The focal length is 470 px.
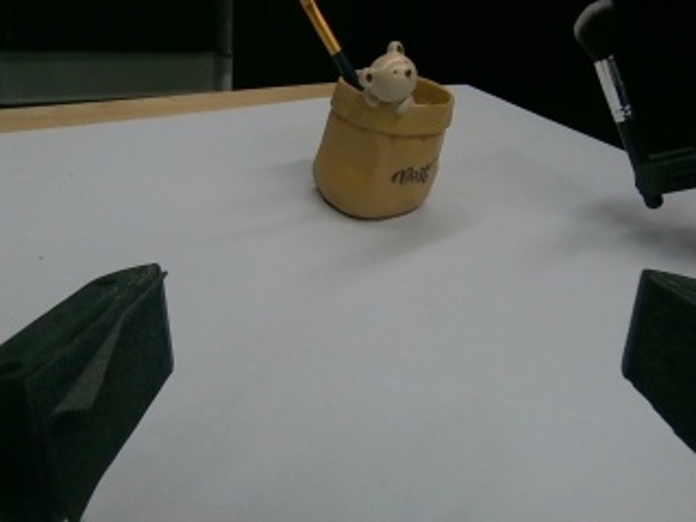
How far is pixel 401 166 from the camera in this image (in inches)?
11.56

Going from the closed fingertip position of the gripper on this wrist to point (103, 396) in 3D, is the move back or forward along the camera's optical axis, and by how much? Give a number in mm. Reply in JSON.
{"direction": "back", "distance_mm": 47}

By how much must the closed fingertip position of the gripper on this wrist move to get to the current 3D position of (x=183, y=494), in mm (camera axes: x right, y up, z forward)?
(-63, -68, 39)

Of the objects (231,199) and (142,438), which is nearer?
(142,438)

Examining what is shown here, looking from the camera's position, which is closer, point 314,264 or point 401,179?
point 314,264

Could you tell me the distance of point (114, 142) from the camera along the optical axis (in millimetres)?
346

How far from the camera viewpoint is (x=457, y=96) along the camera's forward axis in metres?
0.606

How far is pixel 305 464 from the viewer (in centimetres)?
16.9

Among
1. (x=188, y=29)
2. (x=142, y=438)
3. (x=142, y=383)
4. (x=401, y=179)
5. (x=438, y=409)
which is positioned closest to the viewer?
(x=142, y=383)

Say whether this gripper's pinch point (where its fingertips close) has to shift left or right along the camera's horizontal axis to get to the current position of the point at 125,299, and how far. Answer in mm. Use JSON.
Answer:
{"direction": "left", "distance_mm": 44}

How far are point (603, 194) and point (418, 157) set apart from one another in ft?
0.732

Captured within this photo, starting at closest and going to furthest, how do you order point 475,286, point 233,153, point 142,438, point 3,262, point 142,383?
1. point 142,383
2. point 142,438
3. point 3,262
4. point 475,286
5. point 233,153

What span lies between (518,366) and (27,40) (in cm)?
166.2

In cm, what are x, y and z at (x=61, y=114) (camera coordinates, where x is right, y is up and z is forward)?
(-25.6, 13.1, 42.0)

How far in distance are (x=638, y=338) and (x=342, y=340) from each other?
148mm

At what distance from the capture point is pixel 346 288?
0.835 ft

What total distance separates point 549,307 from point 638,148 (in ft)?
0.519

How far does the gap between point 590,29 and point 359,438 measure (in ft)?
0.995

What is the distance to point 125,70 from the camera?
5.094 feet

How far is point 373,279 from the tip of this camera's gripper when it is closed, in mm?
151

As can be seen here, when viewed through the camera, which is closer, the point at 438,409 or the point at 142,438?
the point at 142,438

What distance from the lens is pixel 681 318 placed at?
0.077 m

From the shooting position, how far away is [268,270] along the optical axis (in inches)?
10.02

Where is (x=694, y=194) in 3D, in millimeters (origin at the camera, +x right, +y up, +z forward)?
(343, 66, 463)

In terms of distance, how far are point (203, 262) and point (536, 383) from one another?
6.98 inches

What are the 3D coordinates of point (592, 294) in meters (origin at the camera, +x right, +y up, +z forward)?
(0.151, -0.021, 0.290)

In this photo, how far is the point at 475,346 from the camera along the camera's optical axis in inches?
9.20
